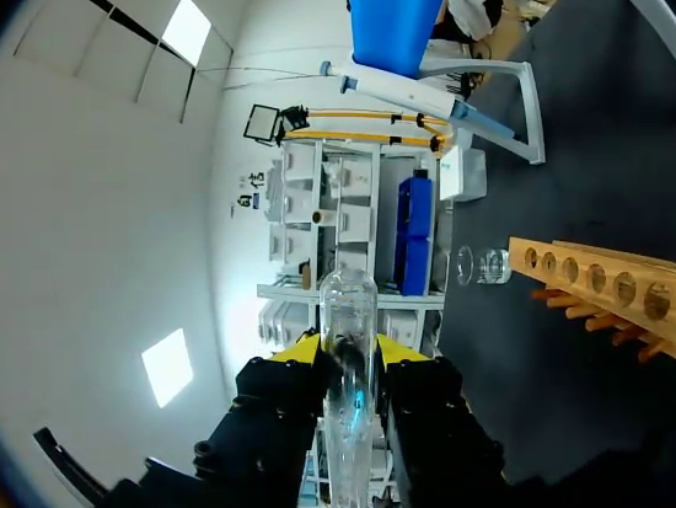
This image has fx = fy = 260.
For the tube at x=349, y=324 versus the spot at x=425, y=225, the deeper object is the spot at x=425, y=225.
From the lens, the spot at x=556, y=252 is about 16 cm away.
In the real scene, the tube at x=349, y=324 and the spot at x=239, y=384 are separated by 5 cm, point to point.
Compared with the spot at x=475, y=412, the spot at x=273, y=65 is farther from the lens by 179 cm.
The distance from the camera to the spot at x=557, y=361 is 21 cm.
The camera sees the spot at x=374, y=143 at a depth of 169 cm.
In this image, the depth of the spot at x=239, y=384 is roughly 9 cm.
